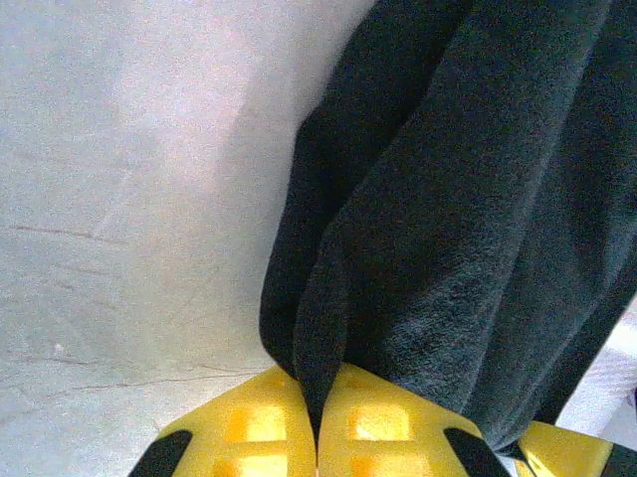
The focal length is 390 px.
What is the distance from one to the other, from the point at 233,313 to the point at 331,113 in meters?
0.051

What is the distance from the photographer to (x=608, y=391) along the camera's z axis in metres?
0.407

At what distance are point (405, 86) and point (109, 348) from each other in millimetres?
86

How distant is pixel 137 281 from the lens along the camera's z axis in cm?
7.6

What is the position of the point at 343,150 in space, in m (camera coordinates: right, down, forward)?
(0.007, -0.020, 0.089)

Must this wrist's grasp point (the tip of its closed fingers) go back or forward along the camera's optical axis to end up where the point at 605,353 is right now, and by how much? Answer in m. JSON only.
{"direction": "forward", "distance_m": 0.235}

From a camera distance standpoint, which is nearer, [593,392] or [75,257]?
[75,257]

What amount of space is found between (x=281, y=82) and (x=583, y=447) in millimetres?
229

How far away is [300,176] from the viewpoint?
0.280 feet

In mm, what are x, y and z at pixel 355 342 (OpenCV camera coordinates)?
(11, 25, 96)

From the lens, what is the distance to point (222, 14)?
0.065 metres

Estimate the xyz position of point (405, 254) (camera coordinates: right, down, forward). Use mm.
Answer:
(23, 4, 96)

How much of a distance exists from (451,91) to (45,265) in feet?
0.304

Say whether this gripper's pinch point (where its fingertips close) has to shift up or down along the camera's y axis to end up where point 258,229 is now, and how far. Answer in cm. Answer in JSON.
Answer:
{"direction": "up", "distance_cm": 3.8}

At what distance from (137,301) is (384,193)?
0.059m

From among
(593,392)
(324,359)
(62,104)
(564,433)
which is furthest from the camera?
(593,392)

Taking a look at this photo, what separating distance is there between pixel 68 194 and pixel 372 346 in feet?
0.237

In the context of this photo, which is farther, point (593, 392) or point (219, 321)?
point (593, 392)

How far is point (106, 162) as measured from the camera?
0.211ft

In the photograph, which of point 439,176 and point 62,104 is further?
point 439,176

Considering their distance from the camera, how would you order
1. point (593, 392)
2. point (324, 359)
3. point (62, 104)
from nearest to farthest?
point (62, 104)
point (324, 359)
point (593, 392)

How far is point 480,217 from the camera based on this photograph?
0.326 ft

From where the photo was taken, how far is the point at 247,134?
76 mm

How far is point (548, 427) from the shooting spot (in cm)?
20.7

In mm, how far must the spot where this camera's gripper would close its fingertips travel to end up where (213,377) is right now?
26

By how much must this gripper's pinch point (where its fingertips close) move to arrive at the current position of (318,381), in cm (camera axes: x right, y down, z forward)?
(0.0, -0.7, -1.5)

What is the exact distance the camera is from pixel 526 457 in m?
0.204
